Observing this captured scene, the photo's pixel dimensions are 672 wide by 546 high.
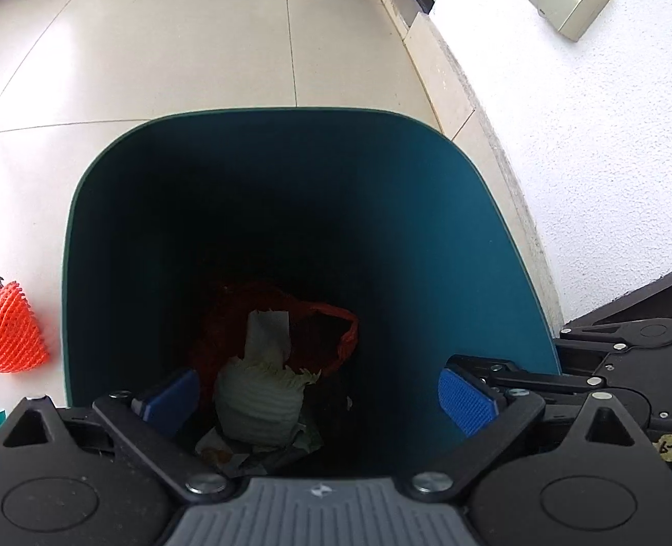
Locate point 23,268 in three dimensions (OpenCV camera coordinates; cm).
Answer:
(-39.5, -0.7, 36.8)

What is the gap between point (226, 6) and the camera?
709 mm

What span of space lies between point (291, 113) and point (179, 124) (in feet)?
0.176

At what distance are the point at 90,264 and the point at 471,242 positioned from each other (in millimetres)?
206

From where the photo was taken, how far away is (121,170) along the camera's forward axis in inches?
6.27

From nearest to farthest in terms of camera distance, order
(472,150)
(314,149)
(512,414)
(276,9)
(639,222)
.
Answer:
(512,414) → (314,149) → (639,222) → (472,150) → (276,9)

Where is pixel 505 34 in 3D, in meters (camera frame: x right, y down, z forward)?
(0.284, -0.397, 0.504)

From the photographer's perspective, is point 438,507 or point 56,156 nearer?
point 438,507

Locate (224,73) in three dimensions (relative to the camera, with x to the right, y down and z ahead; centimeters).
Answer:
(-19.7, -35.7, 59.9)

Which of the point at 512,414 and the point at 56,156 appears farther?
the point at 56,156

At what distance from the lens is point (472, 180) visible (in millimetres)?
209

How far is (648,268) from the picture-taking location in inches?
12.25

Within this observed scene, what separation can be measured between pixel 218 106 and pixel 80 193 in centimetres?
49.4

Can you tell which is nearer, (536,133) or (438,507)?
(438,507)

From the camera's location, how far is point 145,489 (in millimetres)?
52

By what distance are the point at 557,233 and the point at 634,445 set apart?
0.457 meters

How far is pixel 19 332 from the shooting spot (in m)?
0.304

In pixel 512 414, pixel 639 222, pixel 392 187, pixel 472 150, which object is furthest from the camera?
pixel 472 150

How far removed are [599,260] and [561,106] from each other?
215 mm

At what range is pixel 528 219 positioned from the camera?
0.491 meters

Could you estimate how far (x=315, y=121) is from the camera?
0.181 m

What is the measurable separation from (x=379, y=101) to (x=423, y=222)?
519mm

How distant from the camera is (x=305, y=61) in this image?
67.0 cm
